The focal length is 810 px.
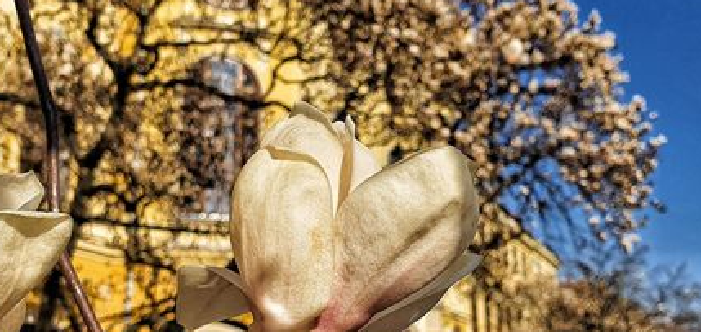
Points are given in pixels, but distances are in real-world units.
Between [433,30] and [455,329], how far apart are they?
13.1 metres

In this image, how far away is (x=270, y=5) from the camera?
803 centimetres

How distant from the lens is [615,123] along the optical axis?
6.26m

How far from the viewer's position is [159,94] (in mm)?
8021

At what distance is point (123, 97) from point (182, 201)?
1.75 meters

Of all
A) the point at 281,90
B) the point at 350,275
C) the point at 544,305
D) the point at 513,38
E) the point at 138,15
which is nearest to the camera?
the point at 350,275

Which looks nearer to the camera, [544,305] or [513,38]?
[513,38]

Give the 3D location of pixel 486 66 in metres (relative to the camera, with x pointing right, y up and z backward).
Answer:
(0.97, 0.71, -5.76)

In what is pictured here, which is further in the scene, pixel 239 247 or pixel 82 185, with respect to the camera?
pixel 82 185

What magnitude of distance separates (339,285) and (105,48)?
6.61 metres

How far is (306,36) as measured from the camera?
7.12 metres

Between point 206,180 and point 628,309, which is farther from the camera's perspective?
point 628,309

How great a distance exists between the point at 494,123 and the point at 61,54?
4.62 meters

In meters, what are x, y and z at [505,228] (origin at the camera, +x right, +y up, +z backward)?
(1.28, -0.51, -6.60)

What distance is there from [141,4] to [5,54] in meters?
2.76

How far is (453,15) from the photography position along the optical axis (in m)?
5.89

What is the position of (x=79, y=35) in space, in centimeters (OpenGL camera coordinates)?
(-290, 140, -885)

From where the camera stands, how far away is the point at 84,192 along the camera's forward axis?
6.23 m

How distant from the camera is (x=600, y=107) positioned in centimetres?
632

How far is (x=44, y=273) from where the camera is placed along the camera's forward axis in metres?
0.41

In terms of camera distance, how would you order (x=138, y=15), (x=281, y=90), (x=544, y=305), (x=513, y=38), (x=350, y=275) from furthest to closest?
(x=544, y=305)
(x=281, y=90)
(x=138, y=15)
(x=513, y=38)
(x=350, y=275)

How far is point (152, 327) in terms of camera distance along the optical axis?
575 cm

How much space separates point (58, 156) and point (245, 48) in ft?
31.4
